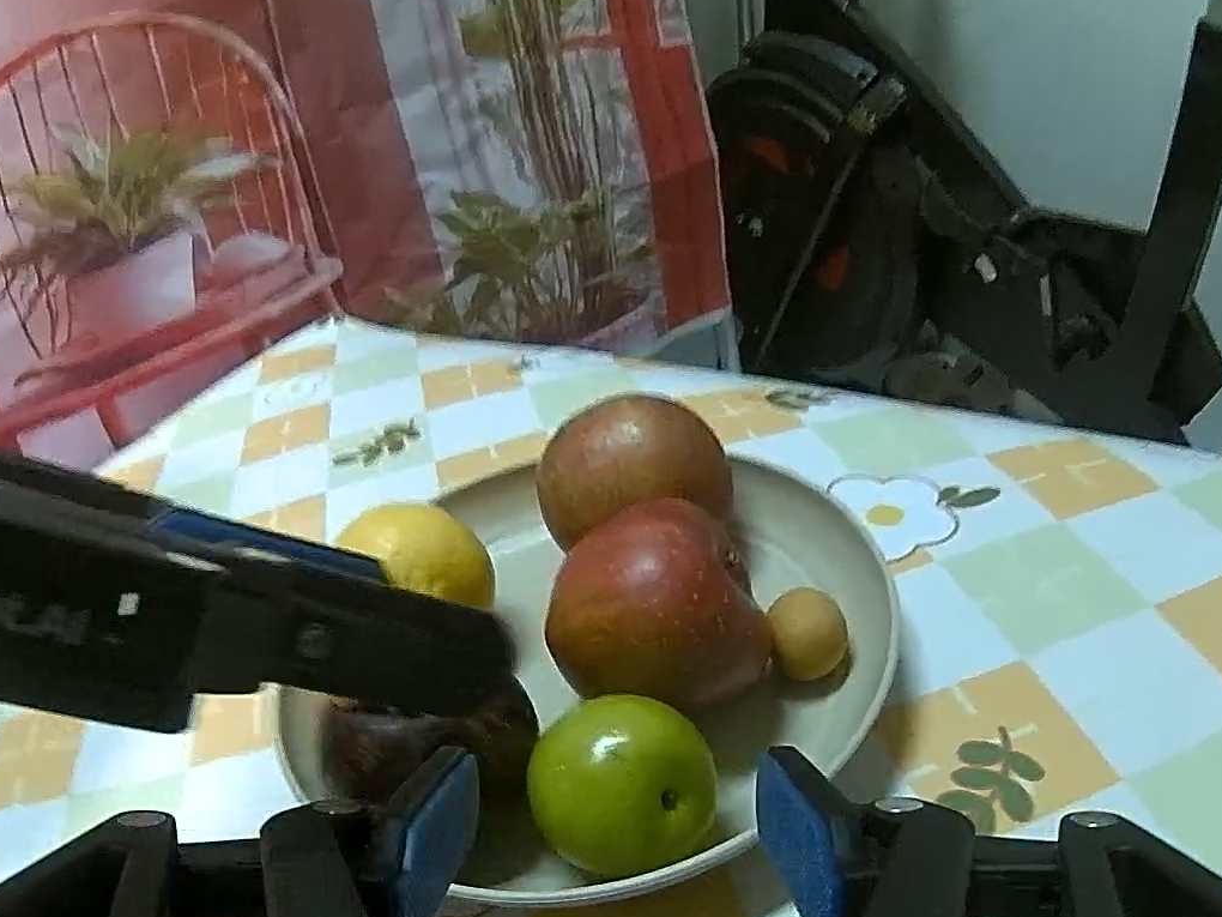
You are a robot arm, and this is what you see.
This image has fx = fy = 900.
Which direction word would mislead someone about where the yellow lemon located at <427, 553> is relative to the green apple located at <619, 774>, left or right?
Answer:
right
For an observer opposite the camera and looking at it, does the green apple located at <619, 774> appear to the left of the yellow lemon?
Answer:
yes
To spot the beige plate located at <799, 537> near the end of an edge-to-edge sweep of the photo, should the sweep begin at the left or right edge?
Answer:
left
